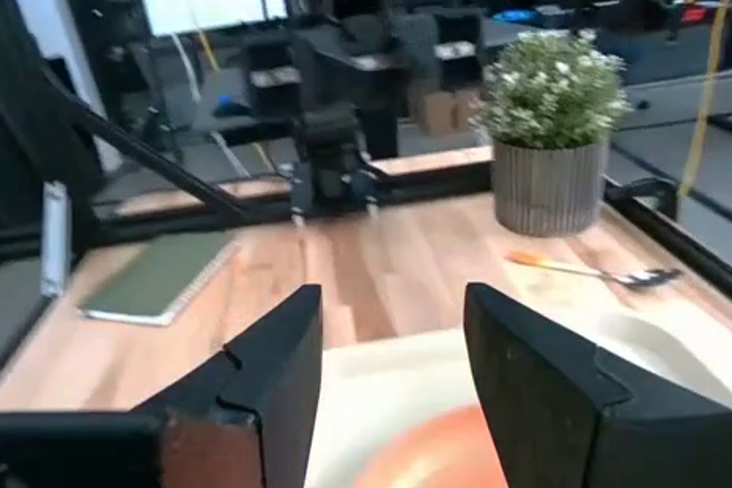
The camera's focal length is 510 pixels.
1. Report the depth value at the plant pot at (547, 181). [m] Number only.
0.632
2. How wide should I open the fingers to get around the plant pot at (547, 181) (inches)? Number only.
5.3
